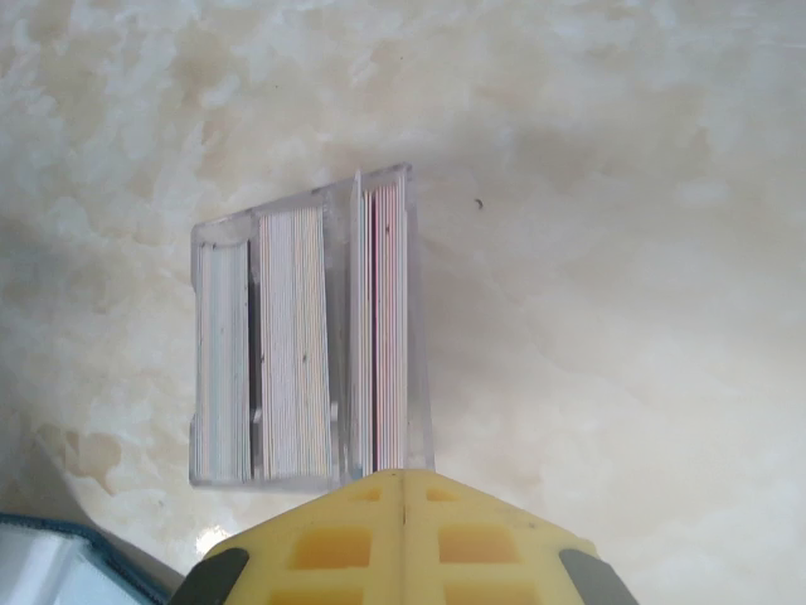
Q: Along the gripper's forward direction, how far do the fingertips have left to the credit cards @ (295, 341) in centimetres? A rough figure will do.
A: About 7 cm.
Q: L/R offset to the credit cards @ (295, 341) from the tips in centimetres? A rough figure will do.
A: Looks like 3 cm left.
